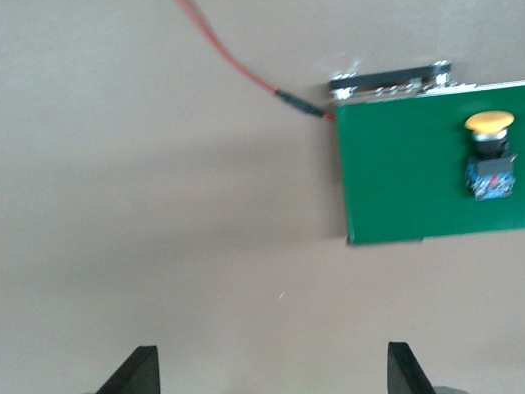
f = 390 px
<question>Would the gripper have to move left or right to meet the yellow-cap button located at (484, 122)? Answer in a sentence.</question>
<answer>The side of the gripper that the yellow-cap button located at (484, 122) is on is the right.</answer>
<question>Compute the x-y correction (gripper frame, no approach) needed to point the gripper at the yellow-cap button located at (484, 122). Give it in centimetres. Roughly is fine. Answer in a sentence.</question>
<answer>In the tool frame, pointing the fingers straight at the yellow-cap button located at (484, 122) calls for a shift of 18 cm right and 12 cm up.</answer>
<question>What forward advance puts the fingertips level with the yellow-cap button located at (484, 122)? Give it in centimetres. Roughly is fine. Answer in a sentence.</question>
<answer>Ignoring sideways offset, the yellow-cap button located at (484, 122) is ahead of the fingertips along the gripper's pointing direction by 21 cm.</answer>
